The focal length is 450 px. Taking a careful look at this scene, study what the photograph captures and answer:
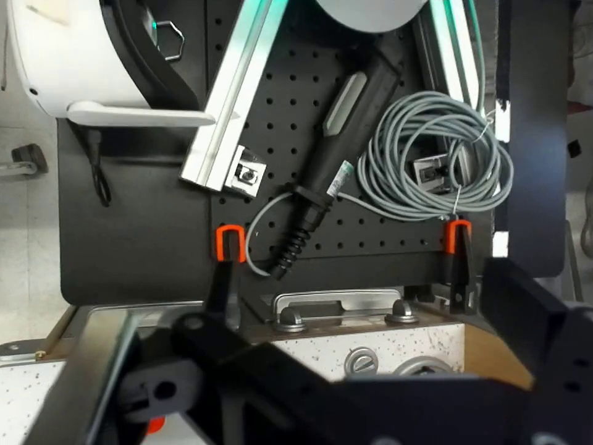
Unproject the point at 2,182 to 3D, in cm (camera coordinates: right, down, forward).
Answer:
(-67.7, -9.2, 102.7)

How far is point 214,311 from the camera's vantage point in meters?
0.12

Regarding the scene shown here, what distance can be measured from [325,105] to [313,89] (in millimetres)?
20

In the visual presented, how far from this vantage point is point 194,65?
1.461 ft

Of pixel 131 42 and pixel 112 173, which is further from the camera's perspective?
pixel 112 173

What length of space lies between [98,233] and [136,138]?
98mm

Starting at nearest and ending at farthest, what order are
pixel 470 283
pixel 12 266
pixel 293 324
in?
pixel 470 283 < pixel 293 324 < pixel 12 266

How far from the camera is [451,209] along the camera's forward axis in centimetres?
47.0

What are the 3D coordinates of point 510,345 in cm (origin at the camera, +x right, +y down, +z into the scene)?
(6.7, 3.9, 14.4)

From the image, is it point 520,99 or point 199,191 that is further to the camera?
point 520,99

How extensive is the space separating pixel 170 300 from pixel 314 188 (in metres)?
0.18

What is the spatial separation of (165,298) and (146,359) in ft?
1.18

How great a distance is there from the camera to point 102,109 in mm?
299

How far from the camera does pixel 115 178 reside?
42.9cm

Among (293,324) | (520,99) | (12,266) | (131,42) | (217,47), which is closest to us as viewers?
(131,42)

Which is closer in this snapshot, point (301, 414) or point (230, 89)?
point (301, 414)

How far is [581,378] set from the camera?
8.9cm

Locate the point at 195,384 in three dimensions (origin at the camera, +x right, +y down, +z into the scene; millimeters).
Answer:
(-25, 40, 111)

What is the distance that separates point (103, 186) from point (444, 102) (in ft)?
1.09

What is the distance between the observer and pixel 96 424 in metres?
0.08

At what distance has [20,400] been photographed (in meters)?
0.54

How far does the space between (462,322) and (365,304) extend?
164mm

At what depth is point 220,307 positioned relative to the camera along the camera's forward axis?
12.4 cm
